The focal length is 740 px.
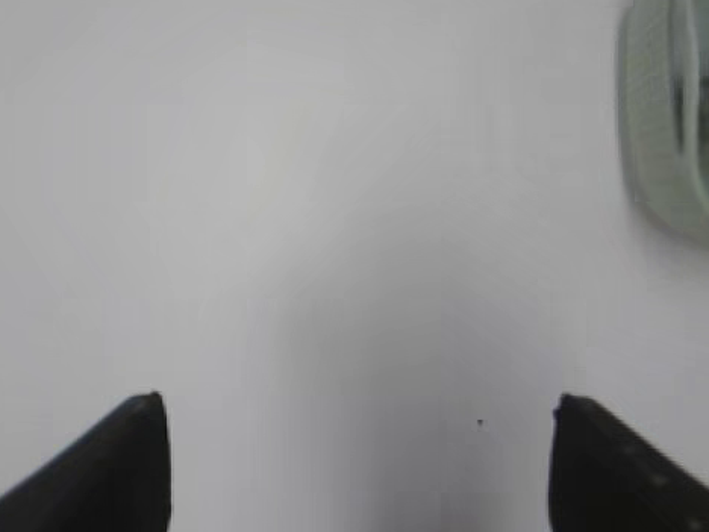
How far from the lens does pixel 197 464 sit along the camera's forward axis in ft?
1.14

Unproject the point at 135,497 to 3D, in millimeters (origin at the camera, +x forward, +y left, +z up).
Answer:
(103, 30, -32)

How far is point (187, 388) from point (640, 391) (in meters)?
0.21

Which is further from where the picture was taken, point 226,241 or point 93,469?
point 226,241

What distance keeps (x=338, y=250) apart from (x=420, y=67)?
9.4 centimetres

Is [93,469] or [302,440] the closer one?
[93,469]

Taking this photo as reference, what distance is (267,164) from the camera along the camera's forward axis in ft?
1.14

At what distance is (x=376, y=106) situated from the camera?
0.35 m

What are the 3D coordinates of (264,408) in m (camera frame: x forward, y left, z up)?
(0.348, 0.042, -0.066)

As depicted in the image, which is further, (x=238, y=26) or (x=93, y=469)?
(x=238, y=26)

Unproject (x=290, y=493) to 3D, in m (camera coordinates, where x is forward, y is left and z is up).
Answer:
(0.349, 0.030, -0.106)

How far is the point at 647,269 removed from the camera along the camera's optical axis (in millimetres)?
347

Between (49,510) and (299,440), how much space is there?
0.27 m

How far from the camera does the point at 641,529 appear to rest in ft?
0.29

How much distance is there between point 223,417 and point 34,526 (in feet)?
0.89

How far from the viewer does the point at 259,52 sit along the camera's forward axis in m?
0.34

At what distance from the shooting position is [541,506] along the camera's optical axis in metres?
0.35

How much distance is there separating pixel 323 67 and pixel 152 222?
108 millimetres

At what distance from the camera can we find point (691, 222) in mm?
304

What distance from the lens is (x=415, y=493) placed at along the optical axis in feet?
1.14

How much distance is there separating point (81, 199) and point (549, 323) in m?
0.23
